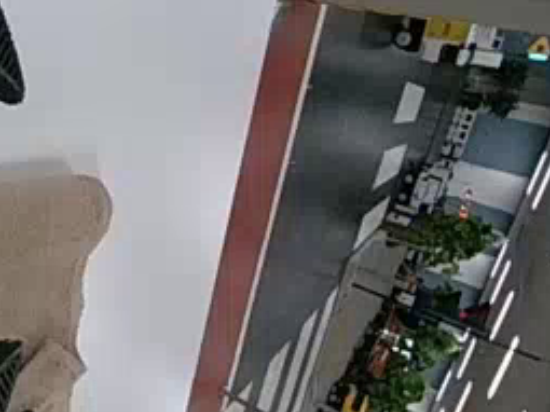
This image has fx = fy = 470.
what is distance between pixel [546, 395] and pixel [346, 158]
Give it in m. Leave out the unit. 3.69
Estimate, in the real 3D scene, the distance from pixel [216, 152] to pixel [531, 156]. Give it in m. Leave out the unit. 15.56
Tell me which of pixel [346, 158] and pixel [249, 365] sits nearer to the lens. pixel [249, 365]
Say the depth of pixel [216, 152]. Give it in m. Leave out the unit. 0.56
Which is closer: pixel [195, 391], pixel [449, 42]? pixel [195, 391]
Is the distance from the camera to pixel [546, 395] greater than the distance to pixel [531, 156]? nope
